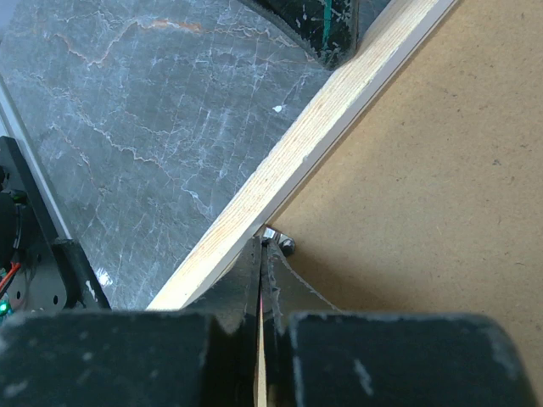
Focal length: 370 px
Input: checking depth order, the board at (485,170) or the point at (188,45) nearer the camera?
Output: The board at (485,170) is in front.
